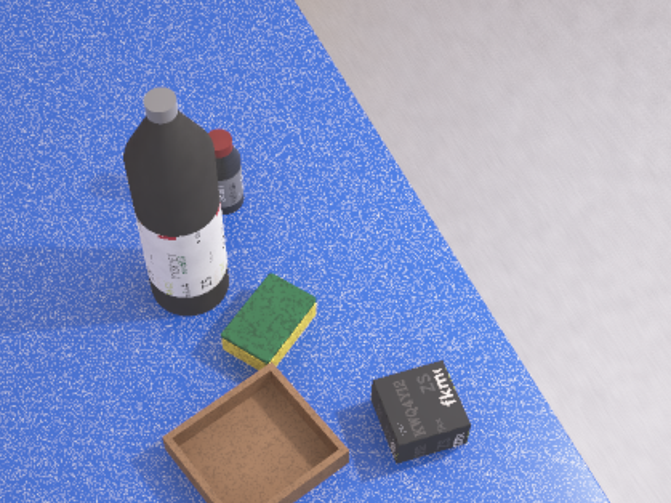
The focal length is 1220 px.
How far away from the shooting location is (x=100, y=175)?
1.435 meters

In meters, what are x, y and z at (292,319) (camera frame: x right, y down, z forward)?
(-0.046, 0.072, 1.290)

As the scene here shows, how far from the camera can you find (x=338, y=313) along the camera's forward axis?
1.334m

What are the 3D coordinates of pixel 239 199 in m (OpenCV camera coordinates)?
(-0.110, -0.060, 1.396)

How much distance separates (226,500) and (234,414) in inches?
3.78

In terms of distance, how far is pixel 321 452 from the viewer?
4.064 ft

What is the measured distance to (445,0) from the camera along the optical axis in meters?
2.906

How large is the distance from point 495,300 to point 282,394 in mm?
1240

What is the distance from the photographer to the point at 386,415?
1.217 meters

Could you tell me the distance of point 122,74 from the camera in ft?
4.995

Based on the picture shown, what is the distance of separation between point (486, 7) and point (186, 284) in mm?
1801

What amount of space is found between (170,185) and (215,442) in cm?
28.3

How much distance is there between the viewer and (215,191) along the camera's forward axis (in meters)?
1.190

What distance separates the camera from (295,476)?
122.4 centimetres

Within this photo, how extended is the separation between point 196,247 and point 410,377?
254 mm

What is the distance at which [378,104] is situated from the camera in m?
2.730

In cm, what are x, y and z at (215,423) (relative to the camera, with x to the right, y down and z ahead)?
(-12.4, 17.9, 125.4)
